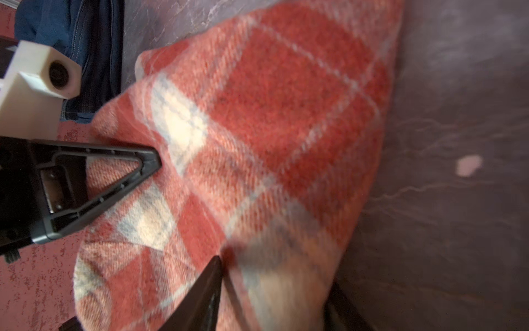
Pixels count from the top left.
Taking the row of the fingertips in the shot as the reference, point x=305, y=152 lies above it.
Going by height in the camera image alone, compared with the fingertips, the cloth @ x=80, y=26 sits higher.
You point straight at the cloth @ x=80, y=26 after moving 28 cm left and 13 cm up.
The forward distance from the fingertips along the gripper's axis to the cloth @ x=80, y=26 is 29 cm.
